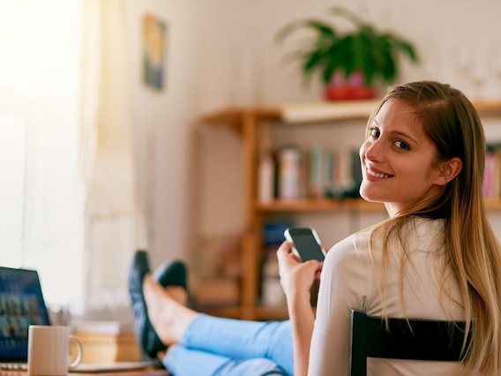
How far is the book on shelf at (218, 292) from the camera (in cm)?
403.5
